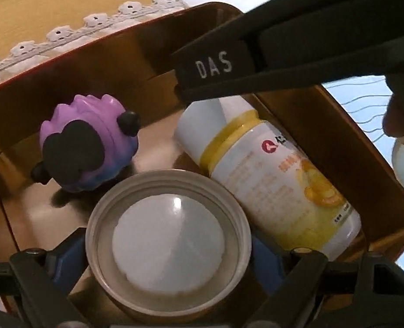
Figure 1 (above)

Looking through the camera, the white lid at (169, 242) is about 5 inches away.
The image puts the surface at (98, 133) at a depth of 6 inches.
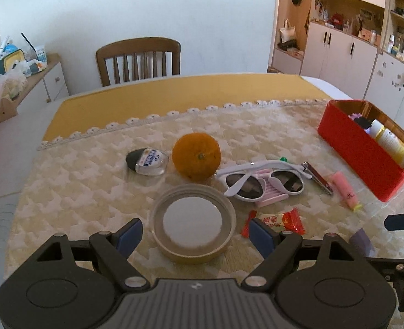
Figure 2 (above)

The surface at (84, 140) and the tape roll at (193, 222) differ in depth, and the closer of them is the tape roll at (193, 222).
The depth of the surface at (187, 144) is 8 inches.
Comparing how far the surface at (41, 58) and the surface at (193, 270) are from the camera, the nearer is the surface at (193, 270).
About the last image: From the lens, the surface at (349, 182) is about 10 inches away.
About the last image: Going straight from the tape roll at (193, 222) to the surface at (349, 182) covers 9 inches.
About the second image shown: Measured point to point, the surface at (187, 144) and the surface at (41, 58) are 37 inches apart.
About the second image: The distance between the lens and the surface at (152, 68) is 38 inches.
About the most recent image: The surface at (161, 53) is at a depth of 36 inches.
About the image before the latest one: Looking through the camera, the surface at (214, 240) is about 5 inches away.
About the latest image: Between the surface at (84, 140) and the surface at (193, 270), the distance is 10 inches.
